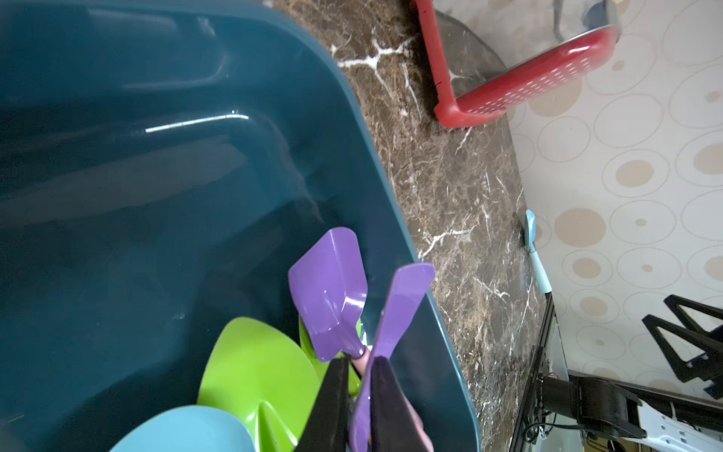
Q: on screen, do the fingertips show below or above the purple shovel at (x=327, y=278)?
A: In the shot, the fingertips are below the purple shovel at (x=327, y=278).
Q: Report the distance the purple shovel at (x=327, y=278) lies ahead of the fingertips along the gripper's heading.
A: 8.4 centimetres more.
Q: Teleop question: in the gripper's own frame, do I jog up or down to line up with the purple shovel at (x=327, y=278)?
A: Go down.
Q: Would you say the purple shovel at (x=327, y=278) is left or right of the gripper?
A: That's left.
